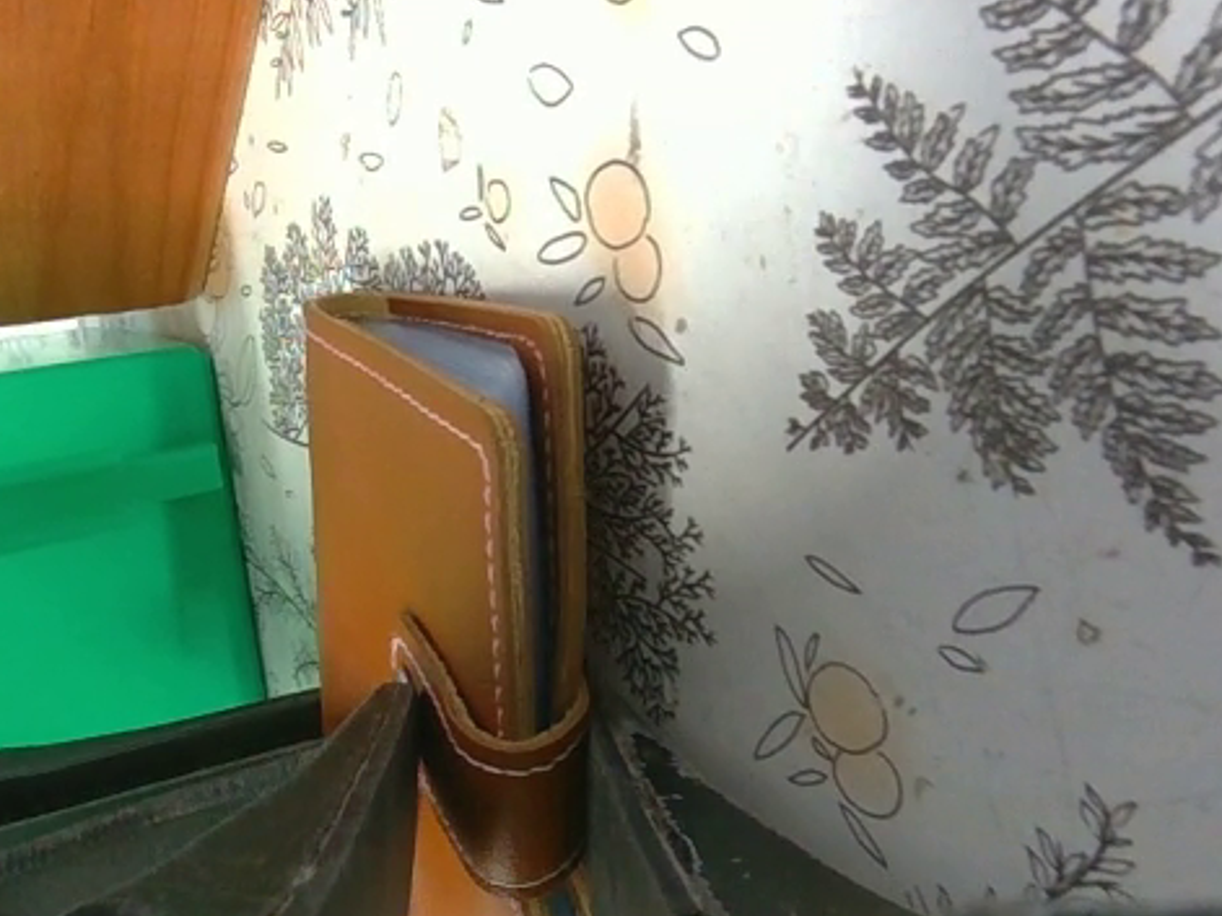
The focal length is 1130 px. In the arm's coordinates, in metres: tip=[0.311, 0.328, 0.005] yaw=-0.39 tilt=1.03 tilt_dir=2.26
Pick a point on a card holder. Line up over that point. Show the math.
Card holder: at (442, 372)
Where the gripper would land: (579, 688)
Error right in the picture ~ -0.008 m
Error up in the picture ~ 0.045 m
Picture right, in the arm's axes = (cos(yaw), sin(yaw)) = (cos(-0.39), sin(-0.39)) = (0.925, -0.380)
Picture up, in the arm's axes = (-sin(yaw), cos(yaw)) = (0.380, 0.925)
Move = error right * picture right + error up * picture up = -0.008 * (0.925, -0.380) + 0.045 * (0.380, 0.925) = (0.010, 0.045) m
New position = tip + move = (0.311, 0.328) + (0.010, 0.045) = (0.321, 0.373) m
Distance to move = sqrt(0.010**2 + 0.045**2) = 0.046 m
Lined up before the move (within 0.02 m)? 0.046 >= 0.02, so no
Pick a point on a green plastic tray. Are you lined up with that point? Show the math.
Green plastic tray: at (29, 481)
Where the gripper would land: (579, 688)
Error right in the picture ~ -0.126 m
Error up in the picture ~ 0.000 m
Picture right, in the arm's axes = (cos(yaw), sin(yaw)) = (cos(-0.39), sin(-0.39)) = (0.925, -0.380)
Picture up, in the arm's axes = (-sin(yaw), cos(yaw)) = (0.380, 0.925)
Move = error right * picture right + error up * picture up = -0.126 * (0.925, -0.380) + 0.000 * (0.380, 0.925) = (-0.117, 0.048) m
New position = tip + move = (0.311, 0.328) + (-0.117, 0.048) = (0.194, 0.376) m
Distance to move = sqrt((-0.117)**2 + 0.048**2) = 0.126 m
Lined up (within 0.02 m)? 0.126 >= 0.02, so no
